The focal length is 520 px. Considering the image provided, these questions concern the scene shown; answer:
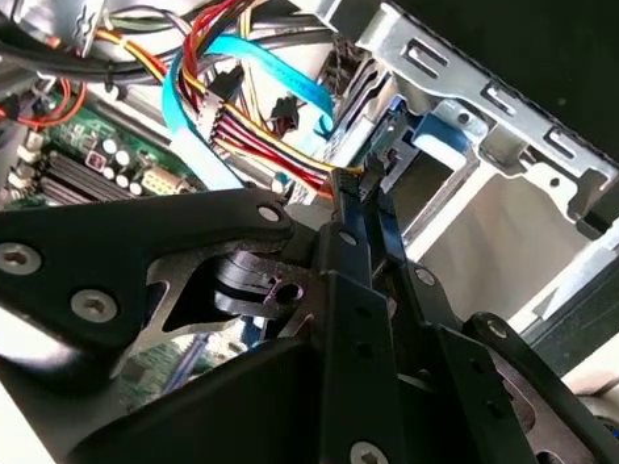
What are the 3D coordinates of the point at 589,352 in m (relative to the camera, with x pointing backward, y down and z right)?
(-0.168, 0.040, 0.093)

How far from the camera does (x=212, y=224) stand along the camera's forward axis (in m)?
0.10

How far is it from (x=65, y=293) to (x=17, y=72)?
24.5 cm

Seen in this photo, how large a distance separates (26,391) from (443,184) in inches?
5.22

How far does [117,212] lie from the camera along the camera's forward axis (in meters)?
0.09

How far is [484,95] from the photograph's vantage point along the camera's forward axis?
0.449 ft

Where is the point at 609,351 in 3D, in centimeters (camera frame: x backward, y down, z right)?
(-38.7, 9.1, 22.8)

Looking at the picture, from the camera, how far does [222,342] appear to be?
390mm

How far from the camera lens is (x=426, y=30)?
0.13 meters

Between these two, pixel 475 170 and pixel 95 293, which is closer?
pixel 95 293

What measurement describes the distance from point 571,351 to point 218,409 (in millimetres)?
140

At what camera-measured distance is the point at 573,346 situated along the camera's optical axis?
0.550 feet

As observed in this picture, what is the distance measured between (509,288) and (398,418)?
0.471 feet

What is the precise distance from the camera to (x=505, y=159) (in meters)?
0.16

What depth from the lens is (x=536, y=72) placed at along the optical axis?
0.419 ft

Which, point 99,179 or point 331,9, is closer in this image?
point 331,9

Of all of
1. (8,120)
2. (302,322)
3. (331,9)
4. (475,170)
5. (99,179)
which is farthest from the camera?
(99,179)

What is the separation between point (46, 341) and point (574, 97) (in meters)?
0.13

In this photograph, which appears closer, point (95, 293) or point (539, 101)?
point (95, 293)

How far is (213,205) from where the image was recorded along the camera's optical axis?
0.11m

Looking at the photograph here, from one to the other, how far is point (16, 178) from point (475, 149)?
0.28 metres

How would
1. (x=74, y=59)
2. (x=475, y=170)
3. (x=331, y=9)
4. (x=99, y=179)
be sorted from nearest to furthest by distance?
(x=331, y=9), (x=475, y=170), (x=74, y=59), (x=99, y=179)

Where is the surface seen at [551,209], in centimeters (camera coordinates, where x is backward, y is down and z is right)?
(-21.1, -0.9, 9.9)
